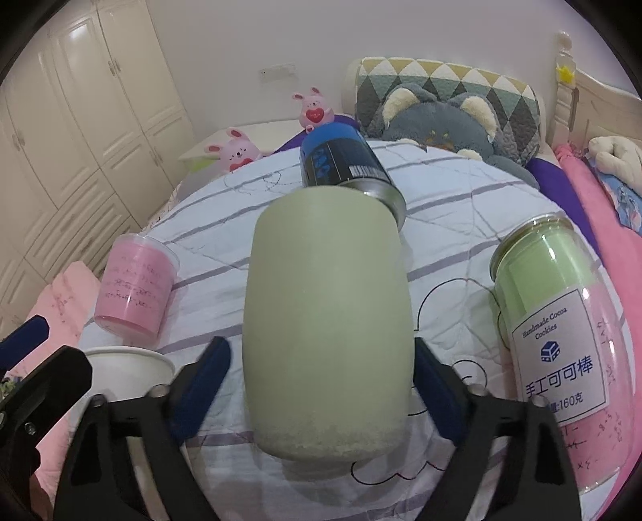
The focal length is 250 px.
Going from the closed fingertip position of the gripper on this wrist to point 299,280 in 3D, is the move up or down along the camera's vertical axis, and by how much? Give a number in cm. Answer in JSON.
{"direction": "up", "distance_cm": 3.5}

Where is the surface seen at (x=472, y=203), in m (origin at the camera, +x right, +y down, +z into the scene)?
(0.139, -0.064, 0.185)

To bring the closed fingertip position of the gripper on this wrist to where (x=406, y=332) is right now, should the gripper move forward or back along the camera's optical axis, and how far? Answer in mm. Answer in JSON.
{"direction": "back", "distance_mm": 44}

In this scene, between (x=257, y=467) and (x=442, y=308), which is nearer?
(x=257, y=467)

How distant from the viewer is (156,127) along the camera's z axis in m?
1.271

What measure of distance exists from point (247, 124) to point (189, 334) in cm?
159.3

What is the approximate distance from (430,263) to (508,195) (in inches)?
5.35

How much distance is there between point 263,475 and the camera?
0.313 ft

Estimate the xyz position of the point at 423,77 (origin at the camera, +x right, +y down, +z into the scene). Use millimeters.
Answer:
(354, -658, 571)

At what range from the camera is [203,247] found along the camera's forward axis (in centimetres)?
21.4

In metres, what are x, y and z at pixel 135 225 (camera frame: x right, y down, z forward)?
(-1.320, -0.357, 1.416)

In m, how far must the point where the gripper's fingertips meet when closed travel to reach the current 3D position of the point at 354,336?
0.059

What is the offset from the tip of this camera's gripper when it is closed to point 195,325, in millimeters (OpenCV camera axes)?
(-89, 0, 32)

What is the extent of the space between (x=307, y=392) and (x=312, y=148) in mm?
173

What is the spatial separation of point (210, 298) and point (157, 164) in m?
1.846

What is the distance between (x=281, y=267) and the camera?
0.089 metres

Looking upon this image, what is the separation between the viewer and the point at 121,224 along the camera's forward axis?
51.75 inches

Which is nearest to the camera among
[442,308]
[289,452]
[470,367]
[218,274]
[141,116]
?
[289,452]

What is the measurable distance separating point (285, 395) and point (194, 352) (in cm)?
10.8

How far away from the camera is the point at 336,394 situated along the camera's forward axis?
67 millimetres

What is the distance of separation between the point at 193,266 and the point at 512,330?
0.236 m

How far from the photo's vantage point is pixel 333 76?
85.7cm

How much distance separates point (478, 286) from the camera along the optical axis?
137mm

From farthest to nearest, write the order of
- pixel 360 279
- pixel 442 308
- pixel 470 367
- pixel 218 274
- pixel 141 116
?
pixel 141 116
pixel 218 274
pixel 442 308
pixel 470 367
pixel 360 279

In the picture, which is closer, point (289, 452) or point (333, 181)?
point (289, 452)

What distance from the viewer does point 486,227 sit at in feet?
0.543
